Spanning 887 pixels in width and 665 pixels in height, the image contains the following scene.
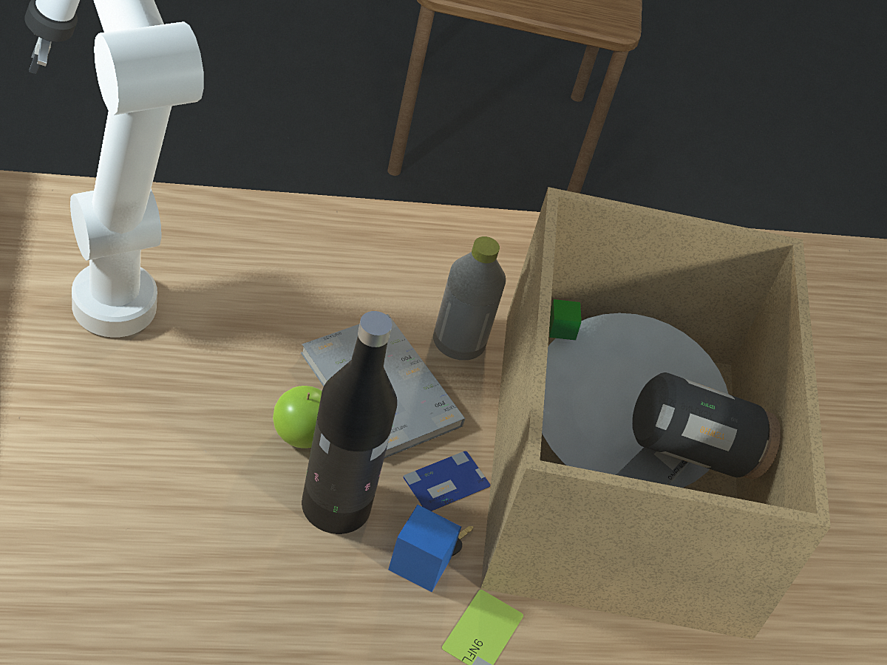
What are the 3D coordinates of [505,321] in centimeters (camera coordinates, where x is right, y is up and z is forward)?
(7.8, 1.4, 178.8)

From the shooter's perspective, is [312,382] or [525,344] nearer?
[525,344]

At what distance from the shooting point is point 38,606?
1.422 meters

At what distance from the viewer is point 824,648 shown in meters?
1.555

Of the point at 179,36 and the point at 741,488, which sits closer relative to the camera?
the point at 179,36

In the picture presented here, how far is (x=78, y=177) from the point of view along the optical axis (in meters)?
1.818

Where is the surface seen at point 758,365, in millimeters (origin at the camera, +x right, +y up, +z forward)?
(368, -39, 1687)

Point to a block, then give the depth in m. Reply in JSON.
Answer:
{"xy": [424, 547], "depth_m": 1.470}

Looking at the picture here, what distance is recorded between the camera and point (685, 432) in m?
1.502

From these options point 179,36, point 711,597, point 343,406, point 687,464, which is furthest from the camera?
point 687,464

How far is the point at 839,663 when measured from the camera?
154.6cm

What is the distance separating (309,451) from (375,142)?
160.1 centimetres

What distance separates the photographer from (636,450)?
1.636 meters

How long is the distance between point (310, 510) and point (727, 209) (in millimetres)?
1871

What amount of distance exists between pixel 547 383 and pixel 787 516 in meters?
0.361

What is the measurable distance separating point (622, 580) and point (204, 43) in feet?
6.848

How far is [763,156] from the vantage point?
332.0 cm

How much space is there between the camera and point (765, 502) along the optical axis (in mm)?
1558
